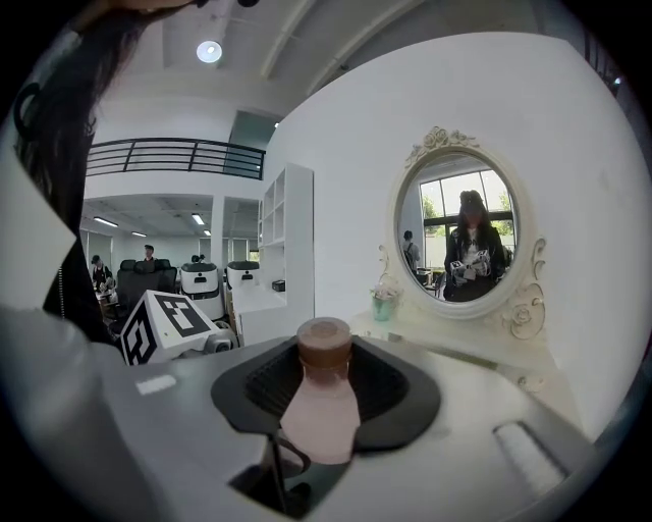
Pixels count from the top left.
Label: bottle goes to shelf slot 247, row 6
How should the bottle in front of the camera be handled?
Hold it upright with a gentle, steady grip so it doesn't tip or get squeezed.
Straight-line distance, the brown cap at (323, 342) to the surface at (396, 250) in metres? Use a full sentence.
The vector from the brown cap at (323, 342) to the surface at (396, 250) has a length of 0.597 meters.
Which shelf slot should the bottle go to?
Slot 247
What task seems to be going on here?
A hand-held gripper seems to be picking up or placing a bottle in a salon-like room.
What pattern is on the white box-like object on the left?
It has black and white square markers on its faces.
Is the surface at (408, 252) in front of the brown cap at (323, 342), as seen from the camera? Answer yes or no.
no
